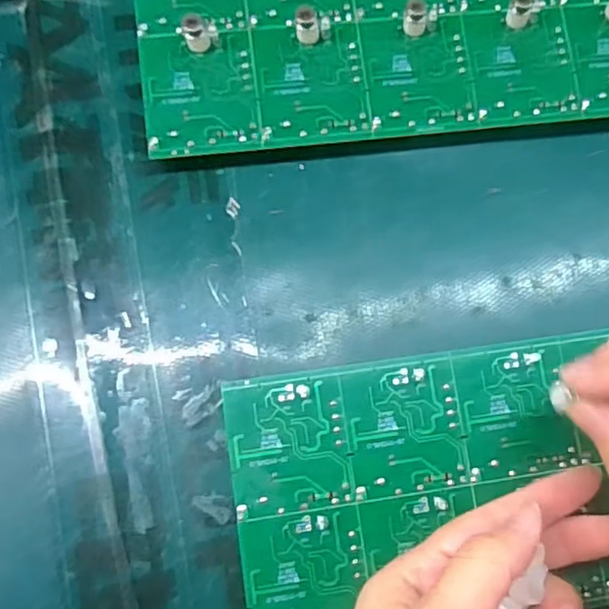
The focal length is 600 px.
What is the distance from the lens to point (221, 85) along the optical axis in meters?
0.274

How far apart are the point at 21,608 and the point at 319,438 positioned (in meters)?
0.128

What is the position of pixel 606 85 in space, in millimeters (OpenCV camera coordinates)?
(133, -95, 263)

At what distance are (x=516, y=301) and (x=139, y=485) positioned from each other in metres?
0.171

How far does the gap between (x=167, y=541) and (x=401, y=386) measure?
10.9 cm

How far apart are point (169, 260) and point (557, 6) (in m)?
0.203

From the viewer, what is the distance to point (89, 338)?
0.843ft

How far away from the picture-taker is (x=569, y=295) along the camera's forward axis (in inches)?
9.85

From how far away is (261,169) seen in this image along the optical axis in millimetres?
273

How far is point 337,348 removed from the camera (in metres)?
0.251

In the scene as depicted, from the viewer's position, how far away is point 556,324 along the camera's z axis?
0.247 metres

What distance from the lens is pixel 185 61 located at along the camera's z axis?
27.7 centimetres

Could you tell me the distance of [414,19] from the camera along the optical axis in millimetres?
268

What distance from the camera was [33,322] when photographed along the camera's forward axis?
262mm

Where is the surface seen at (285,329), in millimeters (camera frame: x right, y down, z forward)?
(-7, 11, 254)

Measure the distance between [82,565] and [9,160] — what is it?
0.166 metres

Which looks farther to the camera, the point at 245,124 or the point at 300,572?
the point at 245,124

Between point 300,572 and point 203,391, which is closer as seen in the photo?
point 300,572

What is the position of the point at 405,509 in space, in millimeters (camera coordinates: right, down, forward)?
(39, 79, 223)

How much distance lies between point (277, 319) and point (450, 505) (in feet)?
0.337

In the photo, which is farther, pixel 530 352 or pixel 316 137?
pixel 316 137
